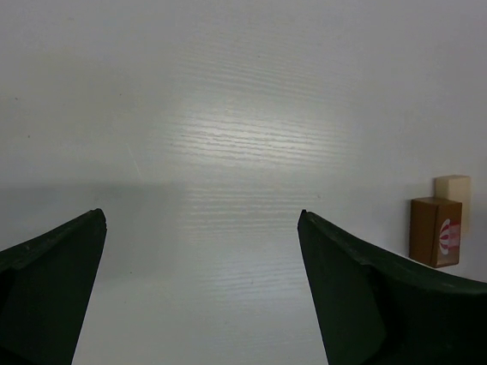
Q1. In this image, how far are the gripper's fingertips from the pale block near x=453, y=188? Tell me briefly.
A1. Right now, the pale block near x=453, y=188 is 286 millimeters from the gripper tips.

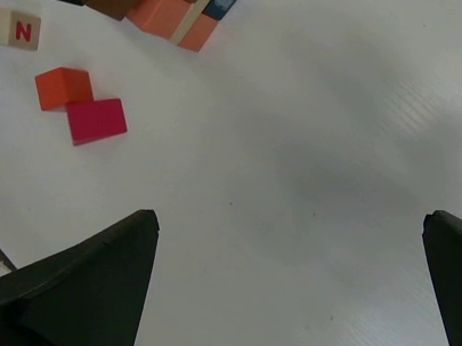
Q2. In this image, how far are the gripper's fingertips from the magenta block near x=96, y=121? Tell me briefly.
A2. Right now, the magenta block near x=96, y=121 is 271 millimeters from the gripper tips.

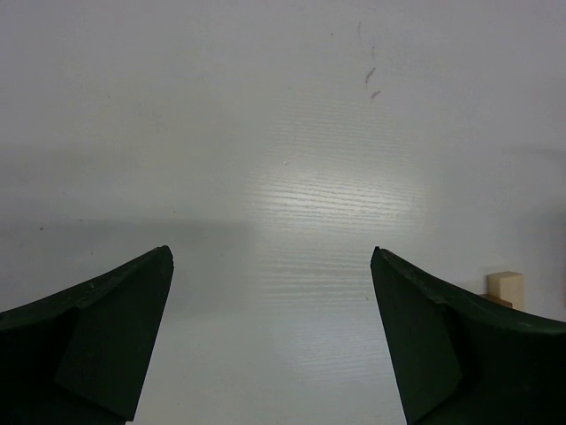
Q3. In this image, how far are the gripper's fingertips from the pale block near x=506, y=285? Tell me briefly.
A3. Right now, the pale block near x=506, y=285 is 288 millimeters from the gripper tips.

